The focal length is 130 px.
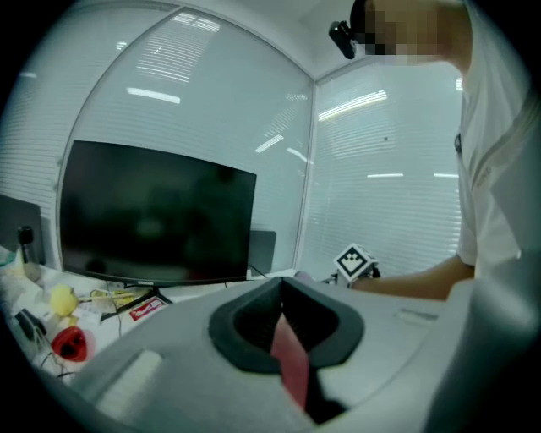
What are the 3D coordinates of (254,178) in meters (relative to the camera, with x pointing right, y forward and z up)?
(-0.077, 0.432, 0.129)

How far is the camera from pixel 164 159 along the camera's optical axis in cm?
26.8

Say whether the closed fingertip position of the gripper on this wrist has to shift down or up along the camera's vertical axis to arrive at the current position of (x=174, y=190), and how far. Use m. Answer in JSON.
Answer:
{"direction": "up", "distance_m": 0.122}

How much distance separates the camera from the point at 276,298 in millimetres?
94

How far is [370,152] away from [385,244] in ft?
1.632

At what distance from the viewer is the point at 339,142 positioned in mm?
719

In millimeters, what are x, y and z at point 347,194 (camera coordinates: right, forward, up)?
(410, 671, 118)

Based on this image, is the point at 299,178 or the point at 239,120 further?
the point at 299,178

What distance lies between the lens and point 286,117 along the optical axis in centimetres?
71.5

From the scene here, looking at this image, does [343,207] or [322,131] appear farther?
[322,131]

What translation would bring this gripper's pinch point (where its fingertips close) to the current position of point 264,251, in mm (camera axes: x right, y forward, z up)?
(-72, 553, -139)

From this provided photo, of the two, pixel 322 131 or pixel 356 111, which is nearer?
pixel 356 111

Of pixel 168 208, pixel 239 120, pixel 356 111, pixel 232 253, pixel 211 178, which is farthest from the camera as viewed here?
pixel 356 111

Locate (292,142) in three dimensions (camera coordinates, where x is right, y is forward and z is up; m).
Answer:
(0.104, 0.766, 0.479)

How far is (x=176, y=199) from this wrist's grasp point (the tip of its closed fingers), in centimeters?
35.3

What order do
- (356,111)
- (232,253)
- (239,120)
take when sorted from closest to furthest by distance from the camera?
(232,253) < (239,120) < (356,111)

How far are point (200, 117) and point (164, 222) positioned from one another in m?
0.479

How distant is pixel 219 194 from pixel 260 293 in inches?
13.98

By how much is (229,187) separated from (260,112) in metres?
0.545

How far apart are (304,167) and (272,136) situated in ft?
1.026

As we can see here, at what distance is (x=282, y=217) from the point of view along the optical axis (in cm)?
78.7

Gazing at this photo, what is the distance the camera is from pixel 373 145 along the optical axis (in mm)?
557

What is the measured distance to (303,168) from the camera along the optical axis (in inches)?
33.67

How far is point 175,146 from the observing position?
399 millimetres

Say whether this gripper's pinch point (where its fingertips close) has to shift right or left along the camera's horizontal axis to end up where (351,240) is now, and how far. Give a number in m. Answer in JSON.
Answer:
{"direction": "right", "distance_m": 0.402}

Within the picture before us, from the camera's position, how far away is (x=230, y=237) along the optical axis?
39.8cm

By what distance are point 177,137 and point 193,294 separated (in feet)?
2.109
